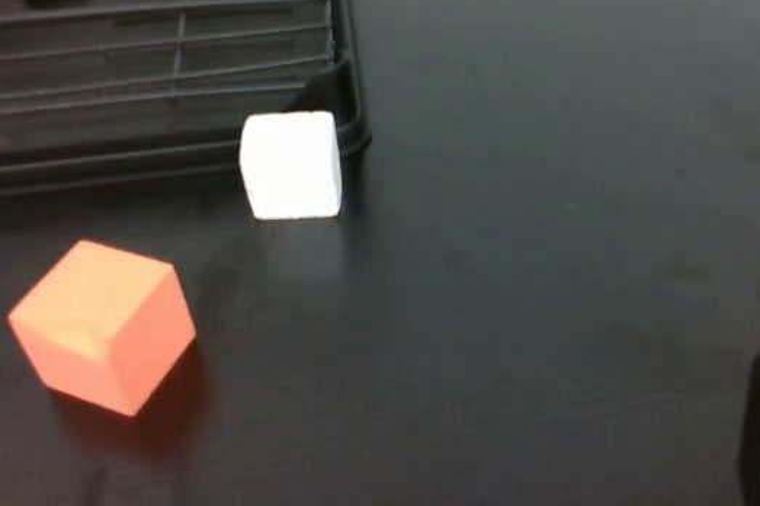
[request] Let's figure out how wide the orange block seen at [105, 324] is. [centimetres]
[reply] 5.3 cm
